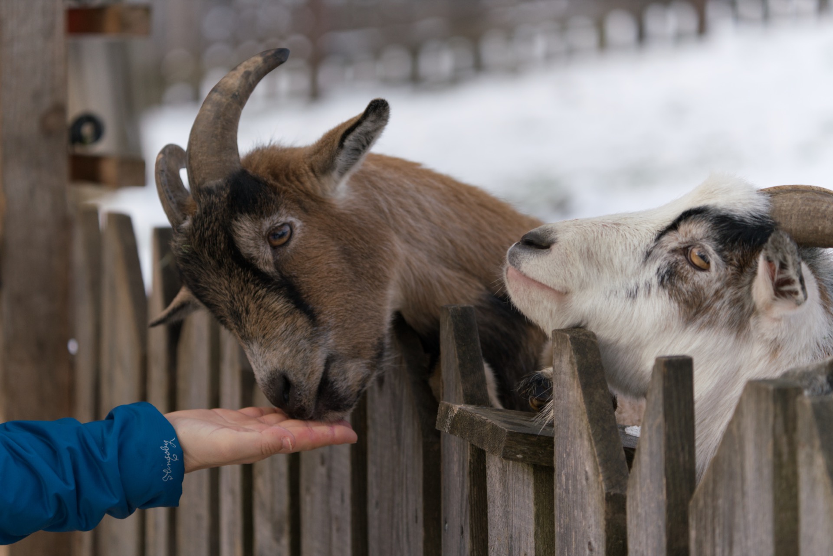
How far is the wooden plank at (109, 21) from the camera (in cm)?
364.3
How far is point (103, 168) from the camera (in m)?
3.604
